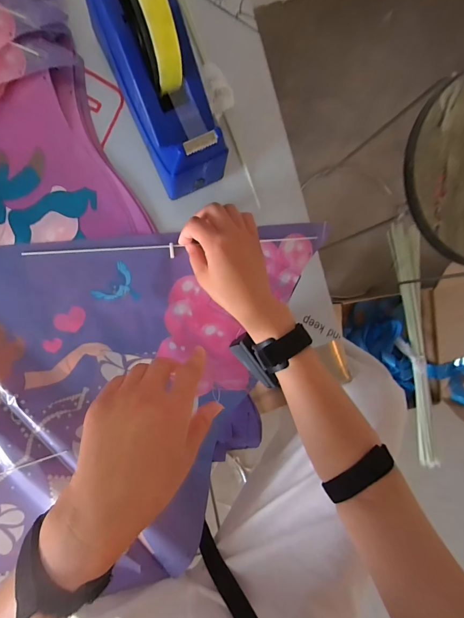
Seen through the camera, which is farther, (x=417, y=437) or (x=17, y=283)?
(x=417, y=437)

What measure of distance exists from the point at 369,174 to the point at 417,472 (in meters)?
0.89

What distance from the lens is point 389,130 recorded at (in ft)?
2.95

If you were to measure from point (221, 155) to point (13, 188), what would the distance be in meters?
0.24

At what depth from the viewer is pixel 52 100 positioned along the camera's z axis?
1.213 ft

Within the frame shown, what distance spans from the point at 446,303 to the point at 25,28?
1487 mm

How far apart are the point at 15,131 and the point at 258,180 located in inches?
11.29

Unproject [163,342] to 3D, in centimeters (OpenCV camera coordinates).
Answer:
(-8.8, 4.4, 39.4)

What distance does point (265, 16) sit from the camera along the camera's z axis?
0.88 metres

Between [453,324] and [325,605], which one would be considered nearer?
[325,605]

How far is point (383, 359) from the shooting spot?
0.92 metres

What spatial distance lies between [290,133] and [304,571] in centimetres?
95.1

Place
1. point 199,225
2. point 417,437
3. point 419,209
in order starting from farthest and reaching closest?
point 417,437 > point 419,209 > point 199,225

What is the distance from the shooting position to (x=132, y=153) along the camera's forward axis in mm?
392

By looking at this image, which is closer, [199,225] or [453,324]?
[199,225]

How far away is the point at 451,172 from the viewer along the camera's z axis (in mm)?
522

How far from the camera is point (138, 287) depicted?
38.9 centimetres

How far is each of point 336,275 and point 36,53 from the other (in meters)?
0.82

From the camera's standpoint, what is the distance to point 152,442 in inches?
7.89

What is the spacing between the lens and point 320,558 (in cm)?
36.7

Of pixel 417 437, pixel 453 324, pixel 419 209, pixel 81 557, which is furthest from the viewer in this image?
pixel 453 324

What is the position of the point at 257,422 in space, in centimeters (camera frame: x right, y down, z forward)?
(3.2, 15.4, 41.8)

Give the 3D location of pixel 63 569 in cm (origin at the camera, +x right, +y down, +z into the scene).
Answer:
(-9.8, 15.1, 16.3)
